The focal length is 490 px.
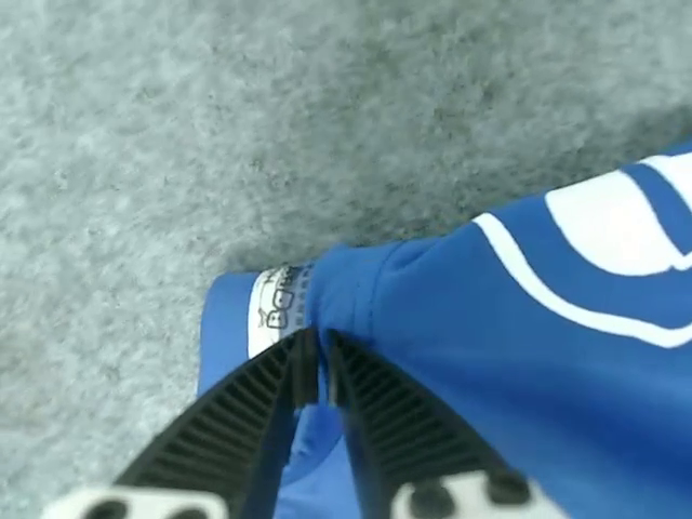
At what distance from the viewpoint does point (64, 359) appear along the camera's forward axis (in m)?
0.17

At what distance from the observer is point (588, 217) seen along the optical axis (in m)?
0.12

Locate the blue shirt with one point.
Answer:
(519, 358)

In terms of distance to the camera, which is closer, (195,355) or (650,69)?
(650,69)

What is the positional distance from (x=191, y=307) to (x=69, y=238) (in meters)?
0.04

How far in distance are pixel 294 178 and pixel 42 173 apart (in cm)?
7.9

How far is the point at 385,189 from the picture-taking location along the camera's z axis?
148mm

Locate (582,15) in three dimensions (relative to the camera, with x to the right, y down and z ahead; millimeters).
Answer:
(66, -67, 134)

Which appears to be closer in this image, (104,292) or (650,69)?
(650,69)

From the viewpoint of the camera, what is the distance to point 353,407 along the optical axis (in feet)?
0.33

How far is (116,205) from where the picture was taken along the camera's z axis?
154mm

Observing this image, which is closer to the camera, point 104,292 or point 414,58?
point 414,58

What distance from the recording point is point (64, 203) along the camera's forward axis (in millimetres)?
155

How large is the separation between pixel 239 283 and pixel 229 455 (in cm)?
6.7

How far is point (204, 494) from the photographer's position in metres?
0.08

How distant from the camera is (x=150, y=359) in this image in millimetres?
164

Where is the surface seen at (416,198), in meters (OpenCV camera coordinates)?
(0.022, -0.019, 0.148)

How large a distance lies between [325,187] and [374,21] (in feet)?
0.16
